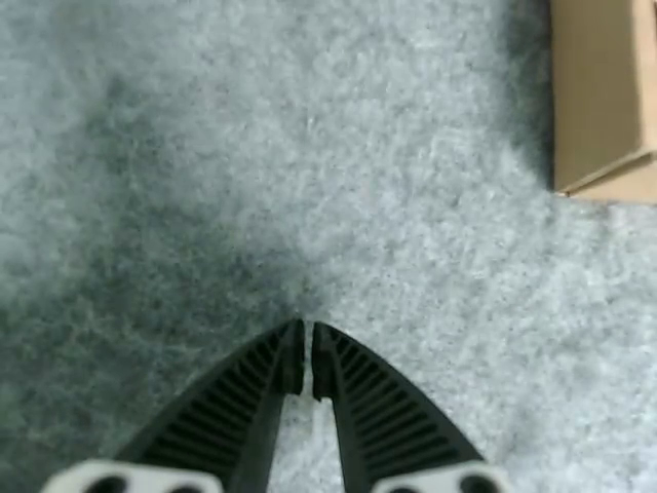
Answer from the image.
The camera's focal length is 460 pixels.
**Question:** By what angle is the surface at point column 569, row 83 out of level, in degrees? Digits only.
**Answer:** 88

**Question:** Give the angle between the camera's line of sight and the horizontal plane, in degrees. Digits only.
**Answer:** 82

